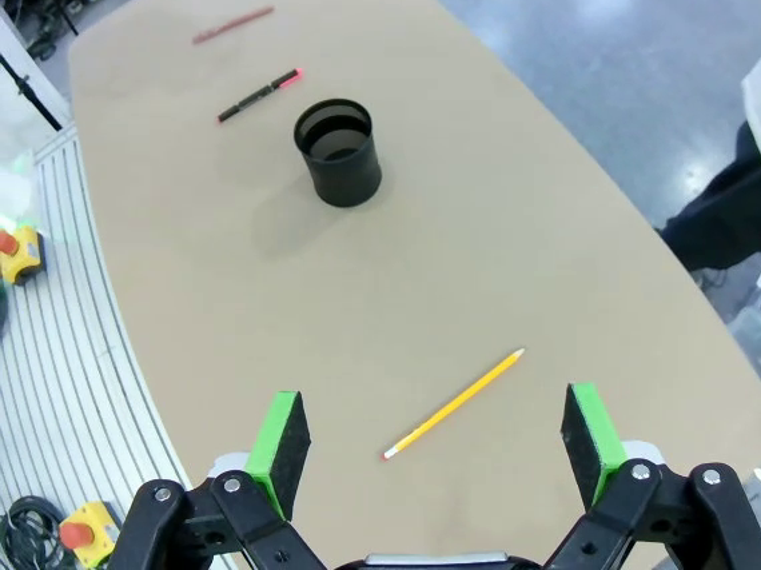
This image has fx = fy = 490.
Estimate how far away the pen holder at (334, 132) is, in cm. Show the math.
Physical size ≈ 12.3 cm
Edge pixels: (327, 100), (348, 206)
Size in the image = √((348 − 327)² + (206 − 100)²) = 108 px
Depth = focal length × physical size ÷ size in the image = 490 × 12.3 ÷ 108 = 55.8 cm
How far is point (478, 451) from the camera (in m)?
0.456
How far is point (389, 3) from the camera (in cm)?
68.7
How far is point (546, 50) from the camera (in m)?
1.891
